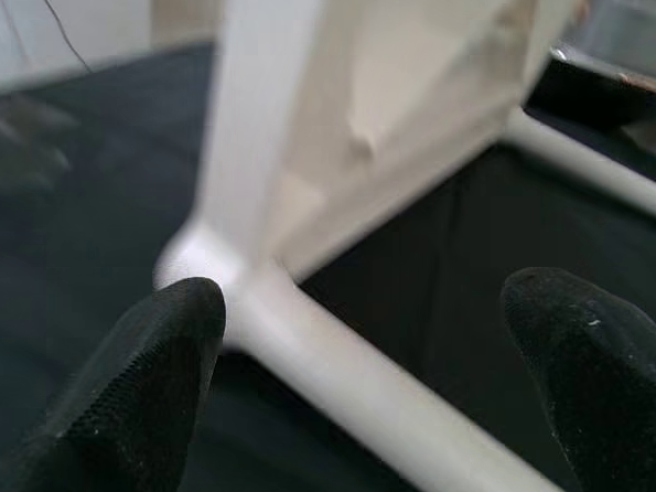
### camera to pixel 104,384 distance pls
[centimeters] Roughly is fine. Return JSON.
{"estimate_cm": 6}

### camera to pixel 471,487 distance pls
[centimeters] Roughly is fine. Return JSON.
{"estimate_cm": 16}

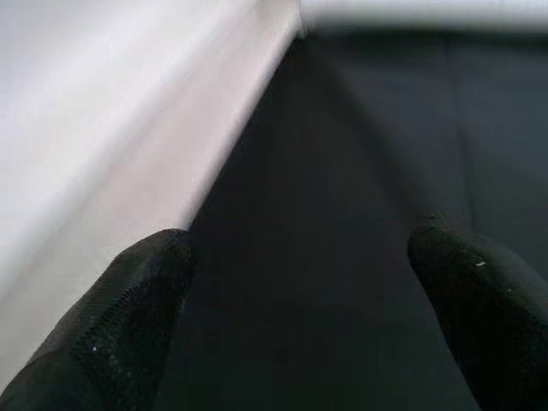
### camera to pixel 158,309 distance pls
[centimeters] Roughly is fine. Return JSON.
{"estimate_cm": 8}

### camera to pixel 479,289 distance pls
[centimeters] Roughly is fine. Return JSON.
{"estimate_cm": 7}

